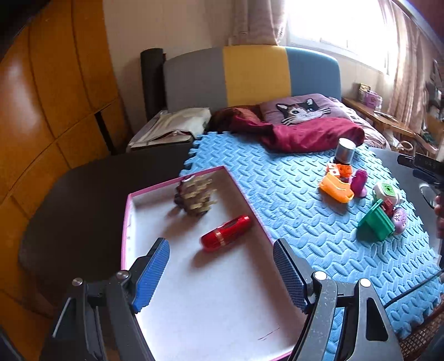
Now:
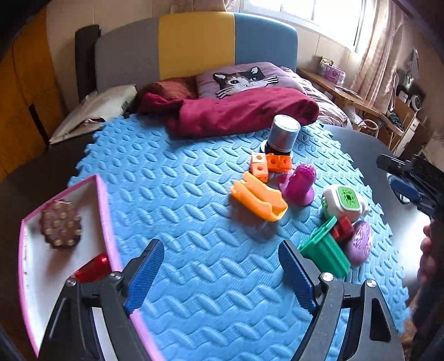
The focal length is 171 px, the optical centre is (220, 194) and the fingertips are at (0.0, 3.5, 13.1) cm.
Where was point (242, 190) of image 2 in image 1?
[327, 182]
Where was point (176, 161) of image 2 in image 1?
[278, 166]
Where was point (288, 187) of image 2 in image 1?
[351, 185]
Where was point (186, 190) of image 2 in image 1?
[290, 183]
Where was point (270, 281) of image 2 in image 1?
[349, 238]
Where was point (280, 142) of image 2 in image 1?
[344, 156]
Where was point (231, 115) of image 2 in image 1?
[308, 138]
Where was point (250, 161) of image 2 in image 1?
[326, 169]
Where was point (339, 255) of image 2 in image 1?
[387, 219]
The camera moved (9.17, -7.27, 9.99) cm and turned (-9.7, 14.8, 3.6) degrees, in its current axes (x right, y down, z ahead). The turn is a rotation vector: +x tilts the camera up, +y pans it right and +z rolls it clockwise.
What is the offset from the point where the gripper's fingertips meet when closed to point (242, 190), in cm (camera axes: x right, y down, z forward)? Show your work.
Same point in image 1: (327, 182)
Lens distortion: large, but it has little effect on this depth
Corrected for the turn = (327, 182) rotated by (9.7, -14.8, -3.6) degrees = (273, 150)
Parallax in y = 150 - 190 = -40 px
Pixels from centre = 150 - 194 = -44 px
Depth = (focal length * move down - pixels from centre * move ahead) / parallax = (171 * (-7.27) - (-44) * 9.99) / (-40) = (-1243.17 - (-439.56)) / (-40) = -803.61 / (-40) = 20.1 cm
Right of the camera = (x - centre x) * depth / focal length = (242 - 220) * 20.1 / 171 = 2.6 cm
Down from the camera = (y - centre y) * depth / focal length = (190 - 194) * 20.1 / 171 = -0.5 cm
Offset = (right, down, depth) - fingertips = (2.6, -0.5, 20.1) - (0.0, 3.5, 13.1) = (2.6, -4.0, 7.0) cm
Would closing now pinch that exact spot? no
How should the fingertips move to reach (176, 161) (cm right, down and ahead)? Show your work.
Same point in image 1: (278, 166)
Lens distortion: too large to triangulate
Depth by eye ~ 24.7 cm
Right of the camera ~ -6.6 cm
Down from the camera ~ -4.9 cm
Offset = (right, down, depth) - fingertips = (-6.6, -4.9, 24.7) - (0.0, 3.5, 13.1) = (-6.6, -8.4, 11.6) cm
Would closing now pinch that exact spot? no
